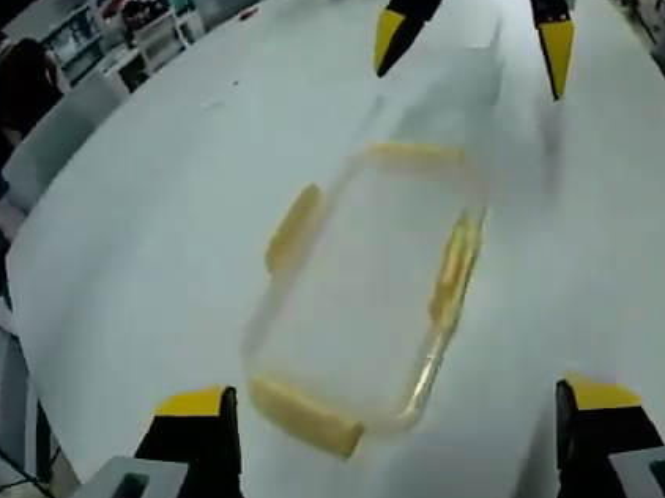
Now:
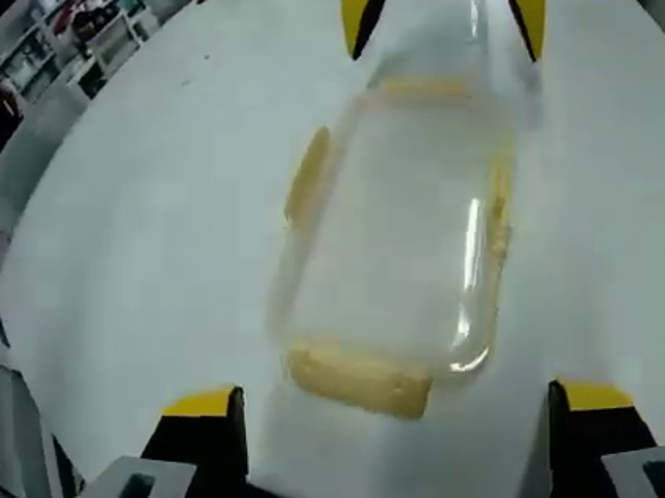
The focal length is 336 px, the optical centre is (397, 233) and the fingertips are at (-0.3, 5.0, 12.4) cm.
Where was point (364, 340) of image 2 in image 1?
[316, 382]
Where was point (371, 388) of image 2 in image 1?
[311, 425]
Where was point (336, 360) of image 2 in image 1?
[286, 396]
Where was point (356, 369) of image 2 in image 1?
[301, 407]
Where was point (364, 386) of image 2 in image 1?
[306, 423]
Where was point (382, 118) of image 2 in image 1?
[374, 179]
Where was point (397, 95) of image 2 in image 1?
[393, 158]
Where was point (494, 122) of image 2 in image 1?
[478, 193]
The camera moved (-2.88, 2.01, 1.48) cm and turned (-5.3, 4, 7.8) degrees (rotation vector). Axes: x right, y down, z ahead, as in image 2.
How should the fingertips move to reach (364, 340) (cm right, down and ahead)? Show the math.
Same point in image 1: (316, 382)
Lens distortion: too large to triangulate
Depth by eye ≈ 15.0 cm
Right of the camera ≈ -1.6 cm
Down from the camera ≈ 5.0 cm
From the fingertips = (right, down, depth) - fingertips = (-1.6, 5.0, 15.0) - (-0.3, 5.0, 12.4) = (-1.3, 0.0, 2.6) cm
Between the fingers? no
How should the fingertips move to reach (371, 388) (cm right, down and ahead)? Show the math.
Same point in image 1: (311, 425)
Lens distortion: too large to triangulate
Depth by eye ≈ 13.0 cm
Right of the camera ≈ -1.1 cm
Down from the camera ≈ 6.5 cm
From the fingertips = (right, down, depth) - fingertips = (-1.1, 6.5, 13.0) - (-0.3, 5.0, 12.4) = (-0.8, 1.5, 0.6) cm
Between the fingers? maybe
